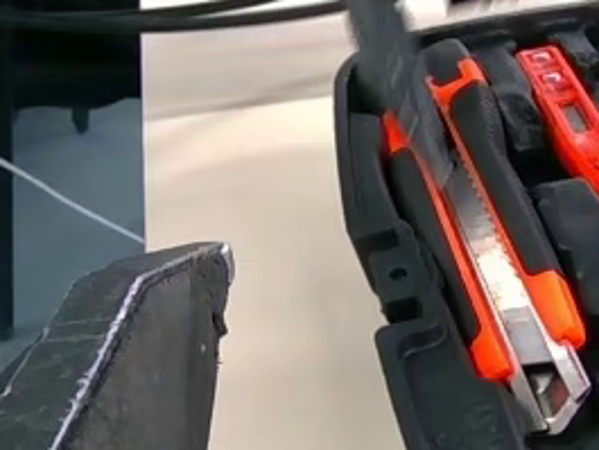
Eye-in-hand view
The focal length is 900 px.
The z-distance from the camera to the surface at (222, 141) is 33.7 centimeters.
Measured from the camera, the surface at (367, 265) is 22.9 centimeters away.
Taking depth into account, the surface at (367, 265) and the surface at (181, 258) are 14.1 centimeters apart.
